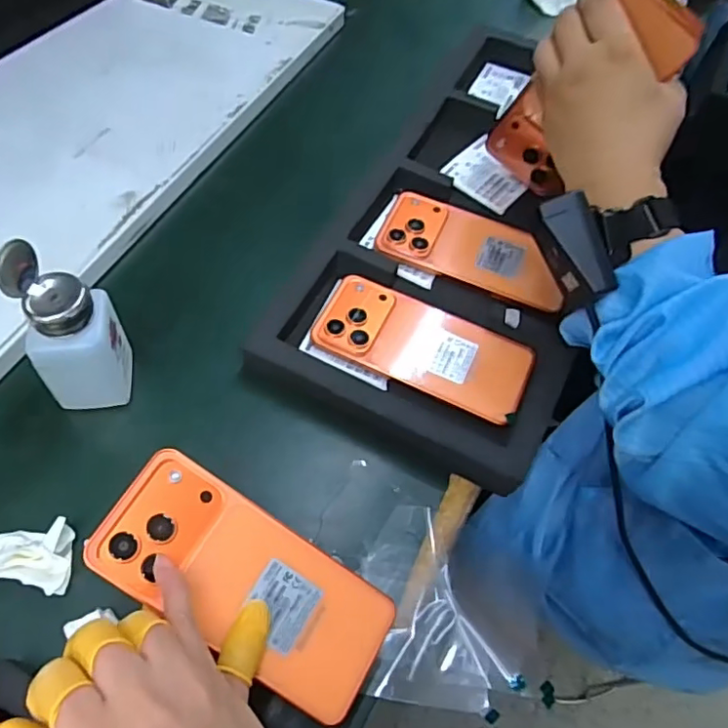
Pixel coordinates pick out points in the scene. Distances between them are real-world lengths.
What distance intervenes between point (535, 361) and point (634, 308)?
0.314 ft

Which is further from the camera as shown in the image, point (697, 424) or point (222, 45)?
point (222, 45)

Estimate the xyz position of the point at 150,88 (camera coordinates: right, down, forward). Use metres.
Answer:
(-0.219, -0.276, 0.597)

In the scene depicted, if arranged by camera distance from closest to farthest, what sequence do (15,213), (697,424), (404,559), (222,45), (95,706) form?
1. (95,706)
2. (697,424)
3. (404,559)
4. (15,213)
5. (222,45)

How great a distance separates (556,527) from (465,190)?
0.34 meters

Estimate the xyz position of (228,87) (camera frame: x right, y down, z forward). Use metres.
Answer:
(-0.139, -0.274, 0.602)

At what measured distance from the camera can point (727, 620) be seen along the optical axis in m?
0.51

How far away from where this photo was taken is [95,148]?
54.0 cm

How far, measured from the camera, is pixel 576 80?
43.4 cm

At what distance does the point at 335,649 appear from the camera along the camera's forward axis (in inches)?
12.02

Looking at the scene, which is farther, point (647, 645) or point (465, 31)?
point (465, 31)

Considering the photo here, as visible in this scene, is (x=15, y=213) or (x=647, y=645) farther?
(x=647, y=645)

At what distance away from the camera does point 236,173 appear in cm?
54.9

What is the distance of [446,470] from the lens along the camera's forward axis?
438mm

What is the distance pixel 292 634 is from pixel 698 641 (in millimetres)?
418

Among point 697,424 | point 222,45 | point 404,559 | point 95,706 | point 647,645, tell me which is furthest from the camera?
point 222,45

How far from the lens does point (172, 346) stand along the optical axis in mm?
455

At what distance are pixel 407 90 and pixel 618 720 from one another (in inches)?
40.64

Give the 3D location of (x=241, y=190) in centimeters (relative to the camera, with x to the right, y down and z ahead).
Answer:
(-11.3, -15.3, 53.1)

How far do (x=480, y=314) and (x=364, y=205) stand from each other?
13.8 centimetres

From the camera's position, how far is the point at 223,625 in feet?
0.95

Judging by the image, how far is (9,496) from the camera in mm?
376

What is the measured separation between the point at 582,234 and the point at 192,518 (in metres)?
0.30
